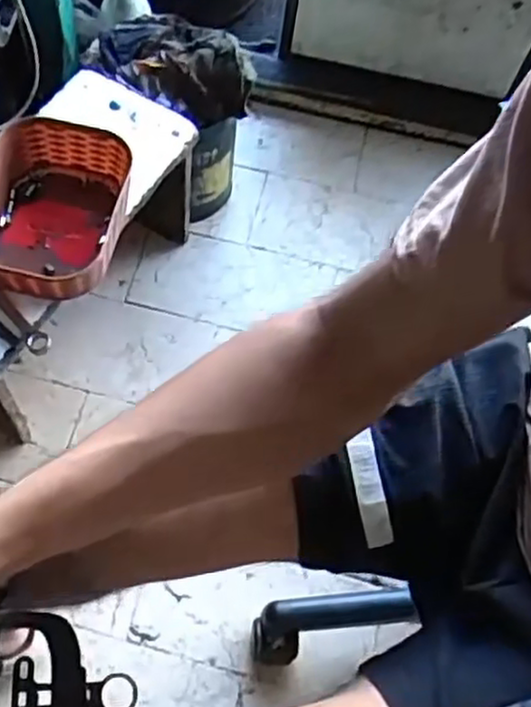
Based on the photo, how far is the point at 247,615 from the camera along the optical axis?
36.05 inches

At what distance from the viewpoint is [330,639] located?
0.877 meters

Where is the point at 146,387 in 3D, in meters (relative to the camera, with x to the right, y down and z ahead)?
(-0.173, 0.049, 1.038)

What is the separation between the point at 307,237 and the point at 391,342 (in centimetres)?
84.8

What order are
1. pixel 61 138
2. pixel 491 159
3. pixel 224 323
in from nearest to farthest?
pixel 491 159, pixel 61 138, pixel 224 323

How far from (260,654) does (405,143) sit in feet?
2.769

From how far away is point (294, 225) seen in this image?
118.7cm

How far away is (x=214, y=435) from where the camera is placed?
363mm

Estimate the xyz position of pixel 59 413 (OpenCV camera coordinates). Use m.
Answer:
(-0.291, 0.084, 1.002)

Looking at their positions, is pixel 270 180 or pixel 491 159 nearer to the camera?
pixel 491 159

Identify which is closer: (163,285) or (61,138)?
(61,138)

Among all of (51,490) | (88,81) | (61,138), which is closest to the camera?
(51,490)

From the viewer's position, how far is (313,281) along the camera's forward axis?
1128 millimetres

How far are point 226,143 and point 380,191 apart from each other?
0.969 ft

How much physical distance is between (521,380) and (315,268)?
64.8 centimetres

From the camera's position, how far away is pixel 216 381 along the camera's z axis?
0.370m

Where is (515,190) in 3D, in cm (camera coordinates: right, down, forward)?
(9.7, -6.4, 29.3)

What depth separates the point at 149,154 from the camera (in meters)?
0.969

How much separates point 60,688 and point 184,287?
647 mm

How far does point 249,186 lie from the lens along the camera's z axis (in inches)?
47.98

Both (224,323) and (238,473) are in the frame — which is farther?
(224,323)

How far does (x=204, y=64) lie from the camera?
0.983 m

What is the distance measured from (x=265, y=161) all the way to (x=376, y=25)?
0.278 meters
